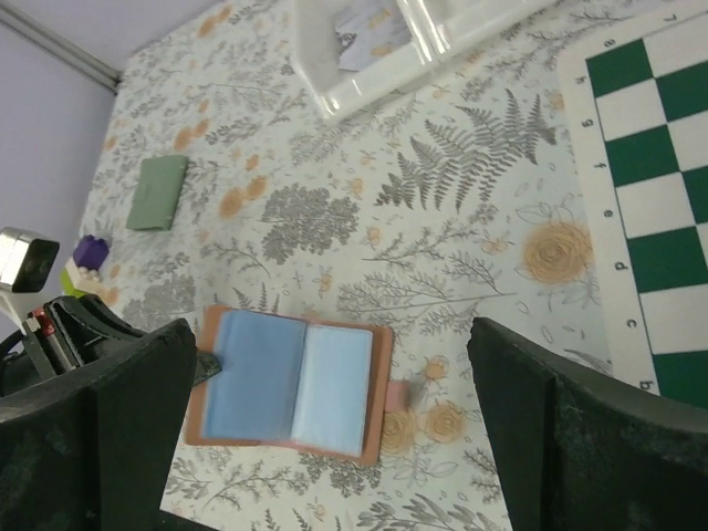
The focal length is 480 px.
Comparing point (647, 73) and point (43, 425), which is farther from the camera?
point (647, 73)

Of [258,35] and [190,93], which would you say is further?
[190,93]

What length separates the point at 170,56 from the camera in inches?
30.48

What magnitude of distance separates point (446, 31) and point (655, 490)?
0.41 meters

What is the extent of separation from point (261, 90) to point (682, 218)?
1.554 feet

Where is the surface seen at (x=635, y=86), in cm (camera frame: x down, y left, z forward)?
(-12.4, -19.5, 33.9)

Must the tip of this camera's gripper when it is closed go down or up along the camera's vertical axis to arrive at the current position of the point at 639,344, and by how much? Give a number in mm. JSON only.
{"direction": "down", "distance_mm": 27}

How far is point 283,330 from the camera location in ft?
1.25

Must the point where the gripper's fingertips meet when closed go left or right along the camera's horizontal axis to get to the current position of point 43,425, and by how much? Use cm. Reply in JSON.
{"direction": "left", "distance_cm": 4.1}

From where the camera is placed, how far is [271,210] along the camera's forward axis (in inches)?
20.24

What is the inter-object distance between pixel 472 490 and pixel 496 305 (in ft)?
0.41

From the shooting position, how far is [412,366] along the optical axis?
0.37 m

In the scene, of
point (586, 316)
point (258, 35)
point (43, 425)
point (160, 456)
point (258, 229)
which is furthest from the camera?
point (258, 35)

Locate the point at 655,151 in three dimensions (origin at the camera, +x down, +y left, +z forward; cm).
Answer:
(-7.5, -19.7, 31.9)

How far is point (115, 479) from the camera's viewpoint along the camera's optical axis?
93mm

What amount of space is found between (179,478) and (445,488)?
0.28 meters

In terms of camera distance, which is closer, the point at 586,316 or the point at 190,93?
the point at 586,316

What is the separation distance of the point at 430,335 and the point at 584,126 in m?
0.19

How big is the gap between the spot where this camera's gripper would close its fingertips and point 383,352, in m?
0.24

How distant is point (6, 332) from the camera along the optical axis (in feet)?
2.46

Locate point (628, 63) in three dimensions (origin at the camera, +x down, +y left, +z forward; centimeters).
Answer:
(-14.4, -19.5, 34.7)

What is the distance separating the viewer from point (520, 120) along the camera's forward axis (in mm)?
382

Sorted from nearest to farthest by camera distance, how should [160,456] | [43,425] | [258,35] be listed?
[43,425], [160,456], [258,35]

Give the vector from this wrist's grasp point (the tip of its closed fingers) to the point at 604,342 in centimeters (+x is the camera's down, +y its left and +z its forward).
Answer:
(2.8, -16.2, 15.2)

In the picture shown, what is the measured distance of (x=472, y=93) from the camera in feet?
1.36

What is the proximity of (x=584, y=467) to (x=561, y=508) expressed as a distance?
0.048 feet

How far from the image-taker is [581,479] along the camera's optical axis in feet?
0.27
